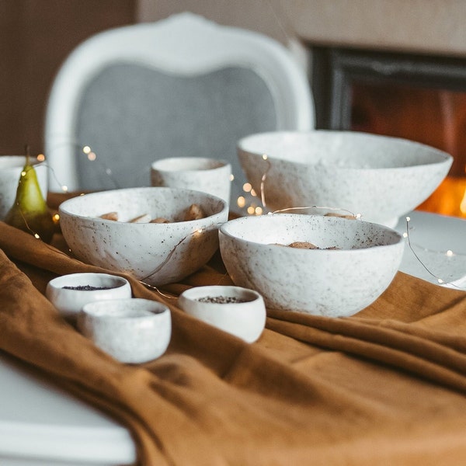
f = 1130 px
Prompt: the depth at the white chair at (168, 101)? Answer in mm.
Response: 2081 mm.

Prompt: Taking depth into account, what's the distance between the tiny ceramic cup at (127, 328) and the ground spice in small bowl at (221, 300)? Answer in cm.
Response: 11 cm.

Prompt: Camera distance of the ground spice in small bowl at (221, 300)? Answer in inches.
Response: 42 in.

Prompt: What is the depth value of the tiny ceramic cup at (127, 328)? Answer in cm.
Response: 99 cm.

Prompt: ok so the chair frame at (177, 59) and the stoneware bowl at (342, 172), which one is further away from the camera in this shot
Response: The chair frame.

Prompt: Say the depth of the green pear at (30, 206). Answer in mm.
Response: 1280 mm.

